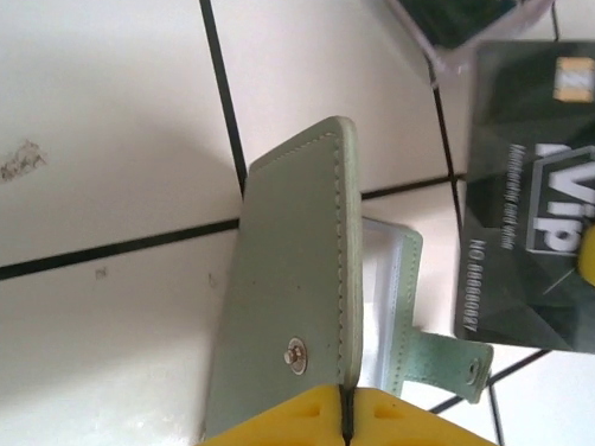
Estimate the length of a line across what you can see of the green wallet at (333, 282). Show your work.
True size ~ 5.7 cm
Opposite edges: (313, 126), (347, 386)
Apparent size = sqrt((347 - 313)**2 + (386 - 126)**2) = 262 px
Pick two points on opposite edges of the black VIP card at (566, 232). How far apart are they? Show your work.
True size ~ 8.4 cm
Opposite edges: (556, 349), (583, 43)
Apparent size = sqrt((583 - 556)**2 + (349 - 43)**2) = 307 px
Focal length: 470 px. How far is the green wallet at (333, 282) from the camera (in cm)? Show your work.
Distance from the camera = focal length * true size / apparent size = 470 * 5.7 / 262 = 10.2 cm
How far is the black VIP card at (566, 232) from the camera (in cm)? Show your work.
Distance from the camera = focal length * true size / apparent size = 470 * 8.4 / 307 = 12.9 cm
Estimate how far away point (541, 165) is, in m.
0.13
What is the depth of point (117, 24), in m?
0.15
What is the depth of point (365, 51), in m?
0.20
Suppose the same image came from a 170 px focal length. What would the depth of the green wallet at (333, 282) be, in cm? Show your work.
Distance from the camera = focal length * true size / apparent size = 170 * 5.7 / 262 = 3.7 cm
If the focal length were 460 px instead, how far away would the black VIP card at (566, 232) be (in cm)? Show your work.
Distance from the camera = focal length * true size / apparent size = 460 * 8.4 / 307 = 12.6 cm
